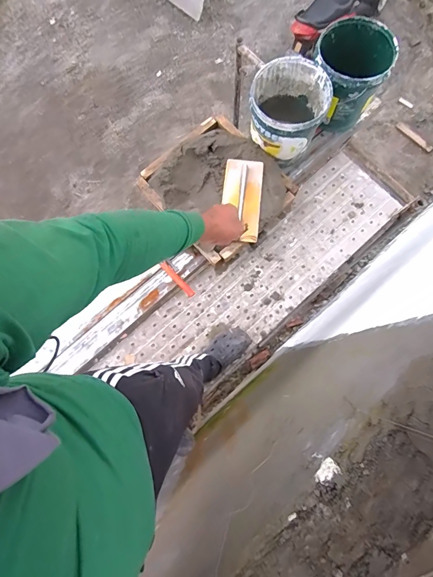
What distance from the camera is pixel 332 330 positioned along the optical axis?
1844 millimetres

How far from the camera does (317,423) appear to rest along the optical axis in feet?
2.762

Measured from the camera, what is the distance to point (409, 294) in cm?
164.1

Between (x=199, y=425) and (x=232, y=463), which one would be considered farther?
(x=199, y=425)

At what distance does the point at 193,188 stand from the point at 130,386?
3.392 feet

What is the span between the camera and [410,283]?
1674 millimetres

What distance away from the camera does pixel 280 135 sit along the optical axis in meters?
1.364

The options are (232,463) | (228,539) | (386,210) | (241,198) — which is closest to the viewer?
(228,539)

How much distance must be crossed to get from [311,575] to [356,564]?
0.243ft

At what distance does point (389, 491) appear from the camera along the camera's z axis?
0.595 m

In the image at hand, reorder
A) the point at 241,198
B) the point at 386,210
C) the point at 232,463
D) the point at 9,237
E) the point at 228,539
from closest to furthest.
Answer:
the point at 9,237, the point at 228,539, the point at 232,463, the point at 241,198, the point at 386,210

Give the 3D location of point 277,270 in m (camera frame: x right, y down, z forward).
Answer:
(0.268, -0.080, 1.560)

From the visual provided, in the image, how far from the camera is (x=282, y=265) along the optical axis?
5.131 feet

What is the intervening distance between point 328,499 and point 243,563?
17.7 cm

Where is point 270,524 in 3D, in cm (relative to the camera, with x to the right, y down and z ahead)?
(9.4, 40.8, 61.4)

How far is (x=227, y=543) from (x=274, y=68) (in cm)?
152.5

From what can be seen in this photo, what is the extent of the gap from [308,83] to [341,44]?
192 millimetres

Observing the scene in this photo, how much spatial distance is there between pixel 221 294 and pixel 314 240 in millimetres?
485

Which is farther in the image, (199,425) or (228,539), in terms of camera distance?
(199,425)

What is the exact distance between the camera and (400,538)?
22.55 inches

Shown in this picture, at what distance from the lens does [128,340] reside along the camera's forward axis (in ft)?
4.863

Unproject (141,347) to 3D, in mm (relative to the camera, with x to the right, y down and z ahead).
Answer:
(-312, 243, 1472)

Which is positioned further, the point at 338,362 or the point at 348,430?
the point at 338,362
